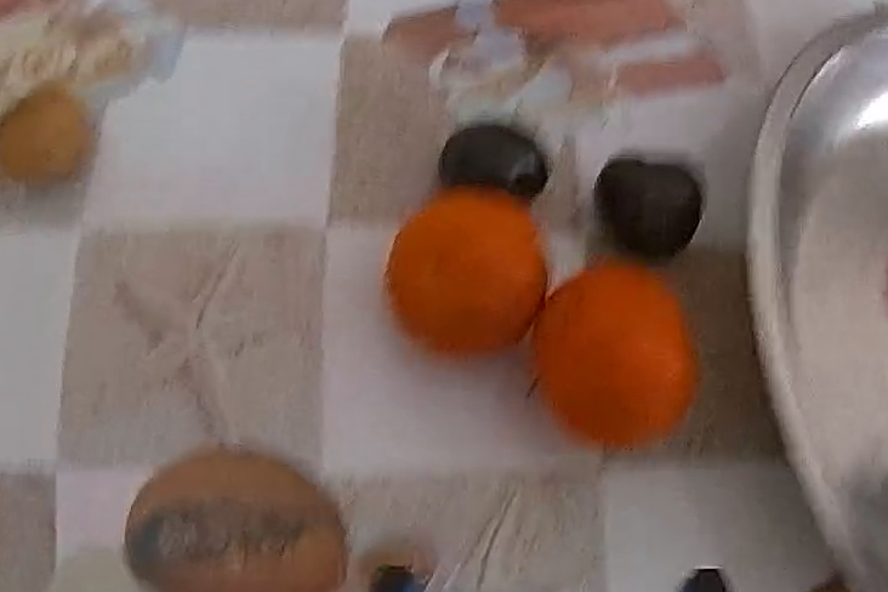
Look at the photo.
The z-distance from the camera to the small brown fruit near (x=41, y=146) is 14.7cm.
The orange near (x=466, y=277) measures 3.5cm across.
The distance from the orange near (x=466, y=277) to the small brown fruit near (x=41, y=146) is 11.5cm.
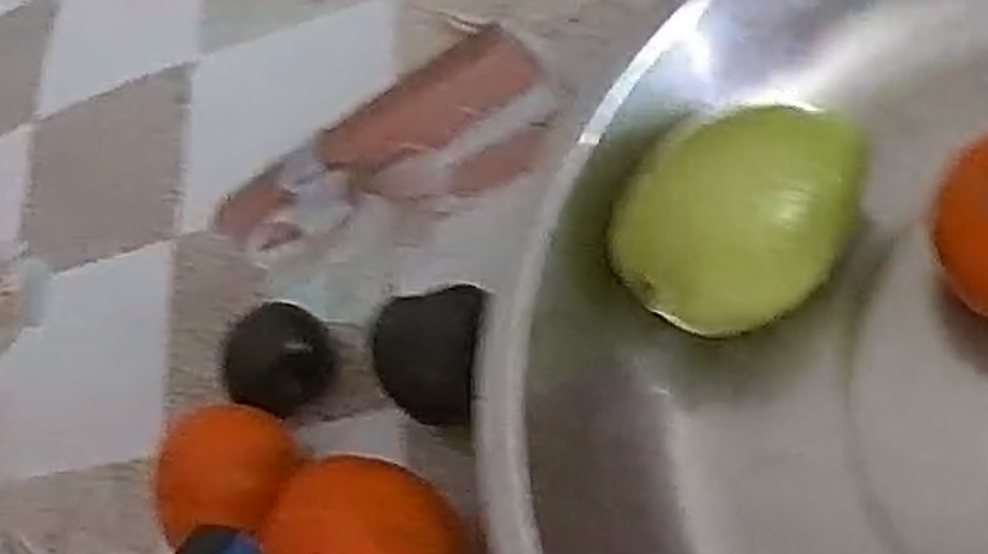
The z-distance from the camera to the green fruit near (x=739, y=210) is 18.9cm.
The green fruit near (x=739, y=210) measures 4.1cm across.
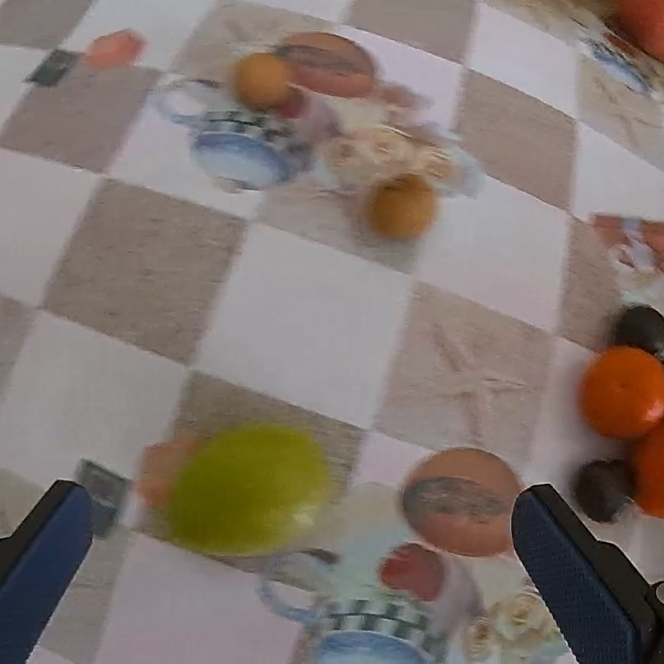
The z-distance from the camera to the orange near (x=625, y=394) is 16.3cm.
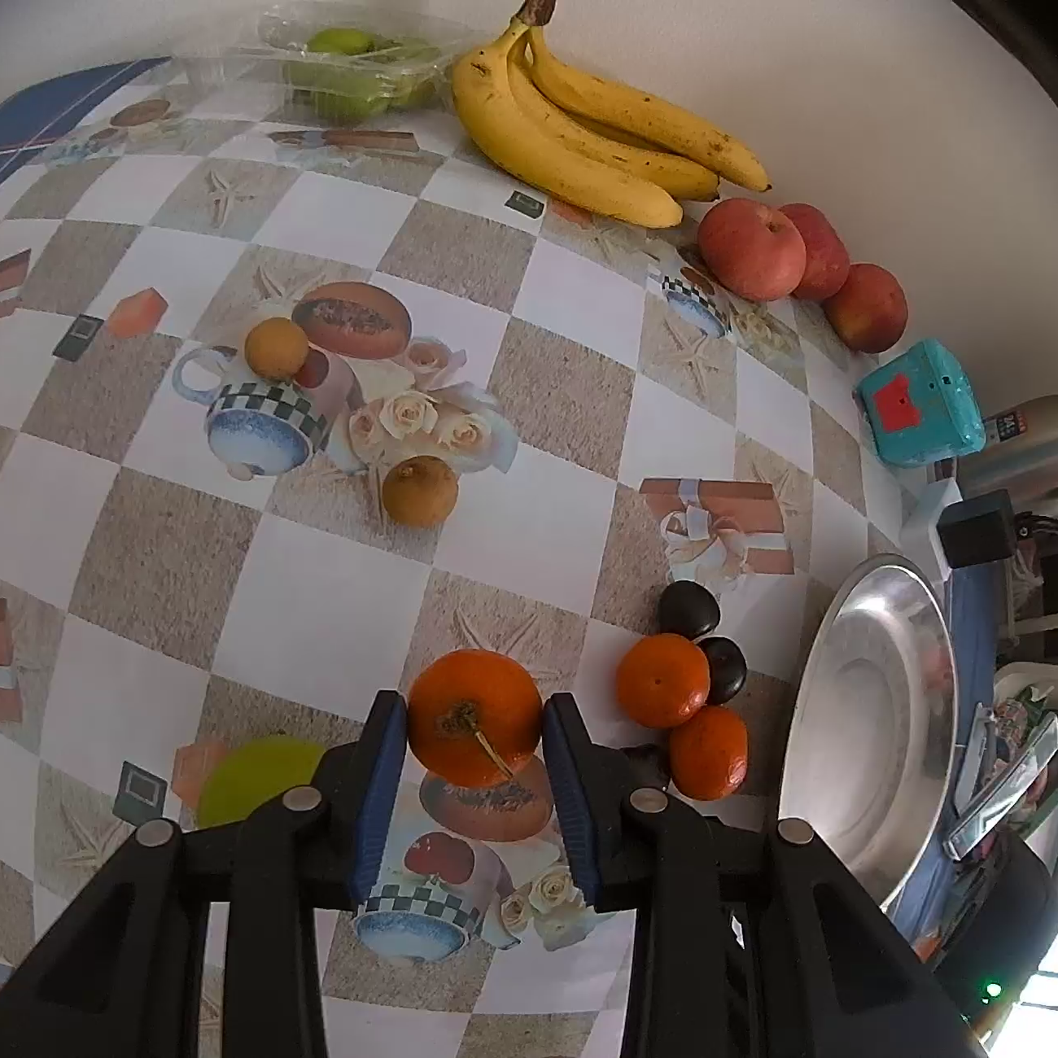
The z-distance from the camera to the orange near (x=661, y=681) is 17.2cm.
